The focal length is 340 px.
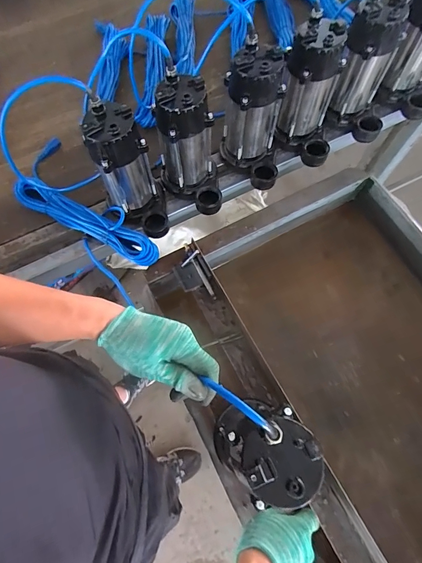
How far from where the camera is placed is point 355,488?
0.686m

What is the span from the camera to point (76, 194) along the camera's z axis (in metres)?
0.778

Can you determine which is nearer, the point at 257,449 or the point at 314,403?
the point at 257,449

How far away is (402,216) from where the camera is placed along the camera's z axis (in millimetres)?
738

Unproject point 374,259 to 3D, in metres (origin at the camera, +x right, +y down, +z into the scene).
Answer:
(0.386, -0.058, 0.846)

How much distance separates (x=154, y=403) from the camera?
1.383 m

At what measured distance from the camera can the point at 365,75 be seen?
0.710 metres

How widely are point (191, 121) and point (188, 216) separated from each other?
235 millimetres

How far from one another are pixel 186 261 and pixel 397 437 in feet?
1.942

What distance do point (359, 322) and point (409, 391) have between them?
17.3cm

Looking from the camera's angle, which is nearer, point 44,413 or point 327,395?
point 44,413

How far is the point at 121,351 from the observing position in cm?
36.3

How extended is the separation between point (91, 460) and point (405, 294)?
766 millimetres

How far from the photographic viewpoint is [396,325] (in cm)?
82.9

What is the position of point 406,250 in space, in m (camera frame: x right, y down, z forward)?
(0.444, -0.077, 0.821)

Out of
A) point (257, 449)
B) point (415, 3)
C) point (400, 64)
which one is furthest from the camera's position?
point (400, 64)

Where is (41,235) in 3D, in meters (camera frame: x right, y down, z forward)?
(-0.383, -0.106, 0.713)

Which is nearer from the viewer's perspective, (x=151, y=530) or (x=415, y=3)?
(x=151, y=530)

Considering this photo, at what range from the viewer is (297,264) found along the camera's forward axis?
2.863ft

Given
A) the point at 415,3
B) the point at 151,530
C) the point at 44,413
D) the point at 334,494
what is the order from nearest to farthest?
the point at 44,413 < the point at 151,530 < the point at 334,494 < the point at 415,3

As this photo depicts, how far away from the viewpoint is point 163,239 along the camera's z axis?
1.451 metres

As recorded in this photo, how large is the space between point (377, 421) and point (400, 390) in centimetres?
8.7

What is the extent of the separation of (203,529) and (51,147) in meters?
1.339
